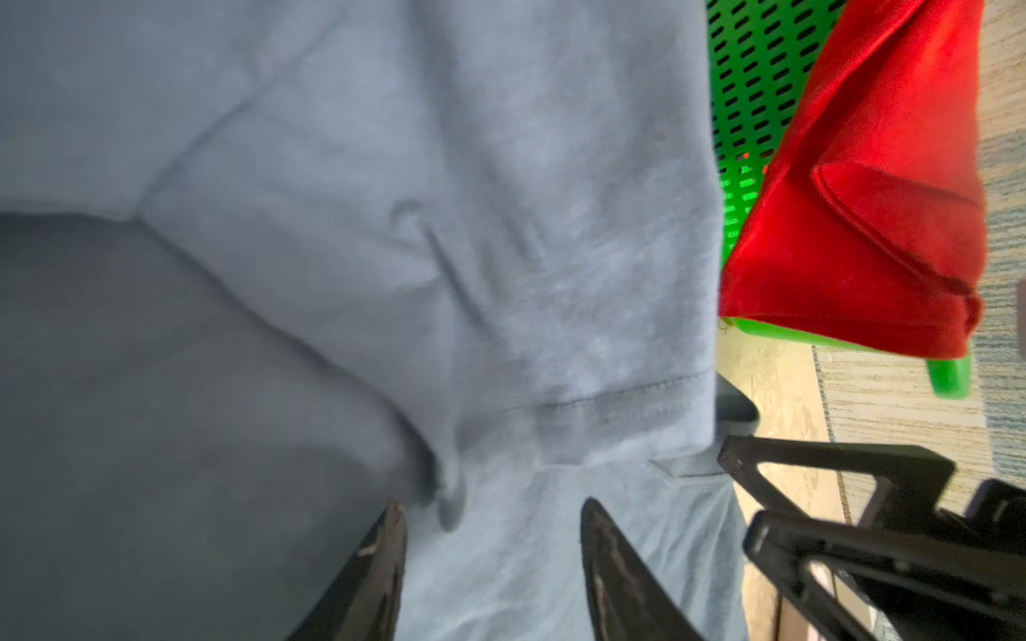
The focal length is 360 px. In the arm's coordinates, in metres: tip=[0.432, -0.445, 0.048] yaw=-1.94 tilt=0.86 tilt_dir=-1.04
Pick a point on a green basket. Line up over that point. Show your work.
Green basket: at (767, 36)
Spot straight below the gripper: (448, 494)
Error right in the picture ≈ 0.148 m
Error up in the picture ≈ 0.192 m
Picture right, in the arm's axes = (cos(yaw), sin(yaw)) = (cos(-1.94), sin(-1.94)) = (-0.361, -0.933)
Picture up, in the arm's axes = (-sin(yaw), cos(yaw)) = (0.933, -0.361)
Move = error right * picture right + error up * picture up = 0.148 * (-0.361, -0.933) + 0.192 * (0.933, -0.361) = (0.126, -0.207) m
New position = tip + move = (0.432, -0.445) + (0.126, -0.207) = (0.558, -0.652) m
Distance to move = sqrt(0.126^2 + (-0.207)^2) = 0.242 m
Lined up before the move (within 0.02 m)? 0.242 >= 0.02, so no
